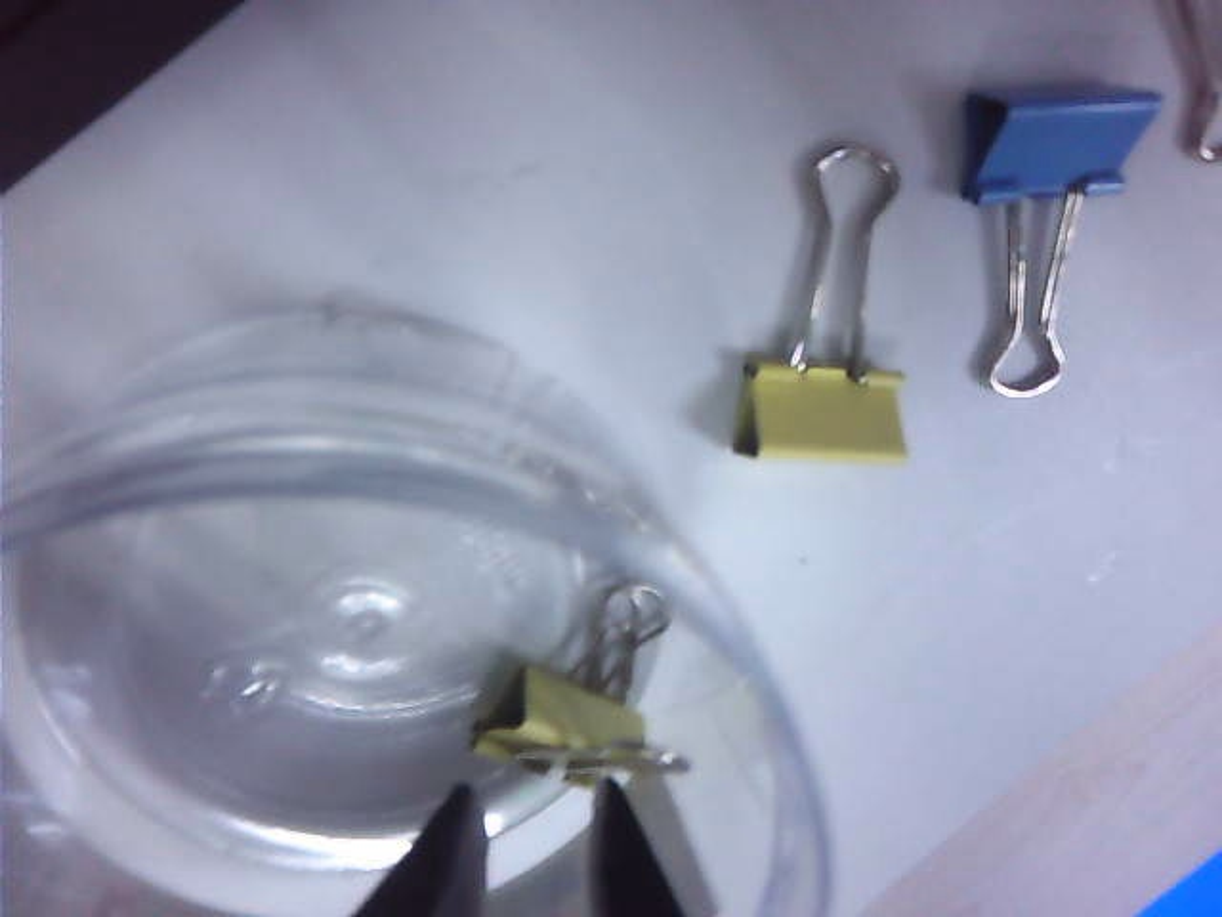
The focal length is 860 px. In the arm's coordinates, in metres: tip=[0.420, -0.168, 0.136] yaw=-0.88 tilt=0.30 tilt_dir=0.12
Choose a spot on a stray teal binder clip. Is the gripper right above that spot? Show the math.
Stray teal binder clip: at (1037, 142)
Spot straight below the gripper: (521, 609)
Error right in the picture ~ 0.075 m
Error up in the picture ~ 0.075 m
Picture right, in the arm's axes = (cos(yaw), sin(yaw)) = (cos(-0.88), sin(-0.88)) = (0.637, -0.771)
Picture up, in the arm's axes = (-sin(yaw), cos(yaw)) = (0.771, 0.637)
Move = error right * picture right + error up * picture up = 0.075 * (0.637, -0.771) + 0.075 * (0.771, 0.637) = (0.106, -0.010) m
Goal = tip + move = (0.420, -0.168) + (0.106, -0.010) = (0.526, -0.178) m
Distance to move = sqrt(0.106**2 + (-0.010)**2) = 0.106 m
Lined up (within 0.02 m)? 0.106 >= 0.02, so no
